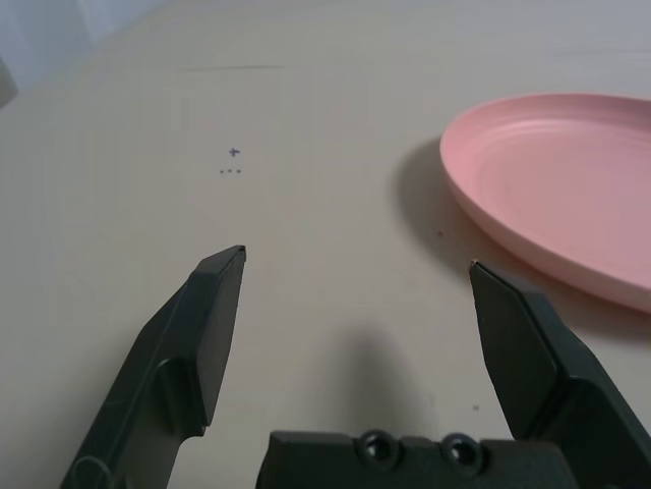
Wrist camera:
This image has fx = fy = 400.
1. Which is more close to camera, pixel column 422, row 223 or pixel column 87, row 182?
pixel column 422, row 223
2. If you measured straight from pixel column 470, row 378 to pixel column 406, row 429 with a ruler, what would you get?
3.3 centimetres
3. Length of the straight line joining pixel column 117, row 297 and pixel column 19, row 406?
5.6 centimetres
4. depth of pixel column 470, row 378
15.2 centimetres
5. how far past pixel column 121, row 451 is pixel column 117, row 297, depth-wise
13.1 centimetres
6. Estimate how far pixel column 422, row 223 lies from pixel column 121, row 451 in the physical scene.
18.2 centimetres
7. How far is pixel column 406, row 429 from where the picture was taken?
14.0 centimetres
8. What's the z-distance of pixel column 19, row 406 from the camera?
15.5 centimetres
